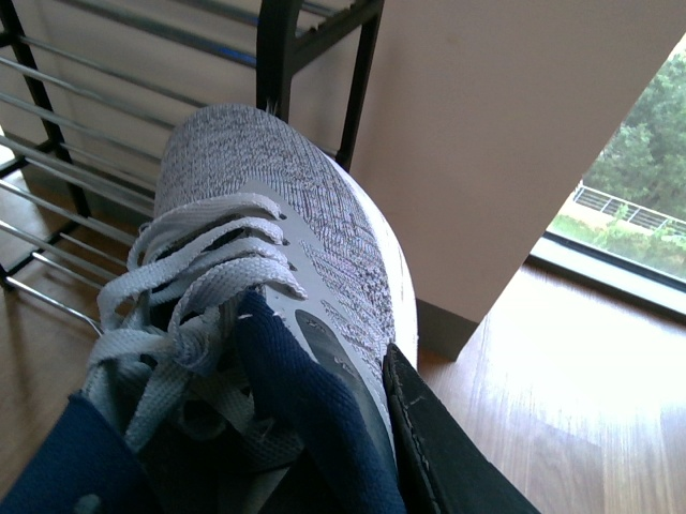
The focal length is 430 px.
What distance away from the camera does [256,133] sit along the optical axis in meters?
0.169

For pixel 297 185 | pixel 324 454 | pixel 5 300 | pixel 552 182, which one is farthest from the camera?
pixel 5 300

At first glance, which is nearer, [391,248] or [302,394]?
[302,394]

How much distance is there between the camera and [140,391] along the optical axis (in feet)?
0.281

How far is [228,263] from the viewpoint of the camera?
87mm

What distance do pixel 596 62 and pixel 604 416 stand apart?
64.6 centimetres

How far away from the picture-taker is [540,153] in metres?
0.448

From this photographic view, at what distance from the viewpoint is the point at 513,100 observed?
421 millimetres

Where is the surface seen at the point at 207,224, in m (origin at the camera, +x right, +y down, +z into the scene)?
(-0.037, -0.010, 0.116)

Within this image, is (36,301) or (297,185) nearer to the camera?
(297,185)

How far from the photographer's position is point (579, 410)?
2.503 ft

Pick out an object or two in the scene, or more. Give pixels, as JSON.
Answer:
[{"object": "rack", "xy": [65, 182]}]

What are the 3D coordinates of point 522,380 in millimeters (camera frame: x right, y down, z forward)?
(332, 220, 787)

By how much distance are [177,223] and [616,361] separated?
0.976 meters

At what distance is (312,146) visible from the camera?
166 mm

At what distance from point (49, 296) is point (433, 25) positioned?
0.734m

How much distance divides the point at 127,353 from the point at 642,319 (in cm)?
112.6

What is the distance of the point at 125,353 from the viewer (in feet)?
0.279
